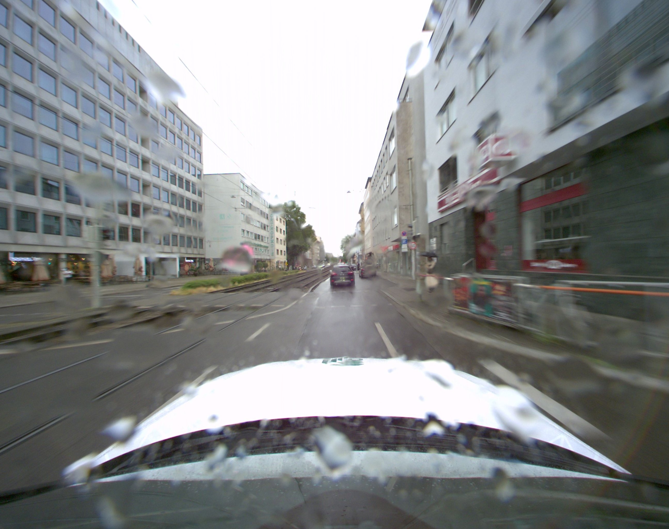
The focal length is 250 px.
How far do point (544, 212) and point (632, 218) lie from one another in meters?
9.91

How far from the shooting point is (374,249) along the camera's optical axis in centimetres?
4955

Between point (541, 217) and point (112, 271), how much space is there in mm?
38852

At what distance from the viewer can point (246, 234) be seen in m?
52.1

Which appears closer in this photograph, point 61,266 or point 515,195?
point 515,195

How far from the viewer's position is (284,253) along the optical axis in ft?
258

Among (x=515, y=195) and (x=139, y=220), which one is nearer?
(x=515, y=195)

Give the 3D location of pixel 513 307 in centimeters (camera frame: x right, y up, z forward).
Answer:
(331, -83, 475)

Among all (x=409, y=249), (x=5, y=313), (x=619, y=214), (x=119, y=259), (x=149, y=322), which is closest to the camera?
(x=619, y=214)

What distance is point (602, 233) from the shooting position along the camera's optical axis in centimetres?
573

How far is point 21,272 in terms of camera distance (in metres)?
28.8

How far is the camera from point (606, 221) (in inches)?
223

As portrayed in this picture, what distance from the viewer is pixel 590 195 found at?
5993 millimetres

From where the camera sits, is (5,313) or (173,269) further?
(173,269)

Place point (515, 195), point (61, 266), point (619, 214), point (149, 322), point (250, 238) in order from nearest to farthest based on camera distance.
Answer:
point (619, 214), point (149, 322), point (515, 195), point (61, 266), point (250, 238)

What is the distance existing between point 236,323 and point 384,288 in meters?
9.11

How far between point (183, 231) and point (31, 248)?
70.1ft

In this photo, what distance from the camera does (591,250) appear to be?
6.01m

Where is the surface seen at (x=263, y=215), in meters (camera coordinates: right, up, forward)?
(-19.32, 12.02, 63.85)

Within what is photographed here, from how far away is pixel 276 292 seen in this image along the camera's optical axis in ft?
44.8

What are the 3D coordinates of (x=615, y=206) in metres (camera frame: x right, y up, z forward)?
(6.01, 1.22, 5.46)

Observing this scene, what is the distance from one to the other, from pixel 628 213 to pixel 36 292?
3096cm

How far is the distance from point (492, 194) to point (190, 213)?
48.4 metres
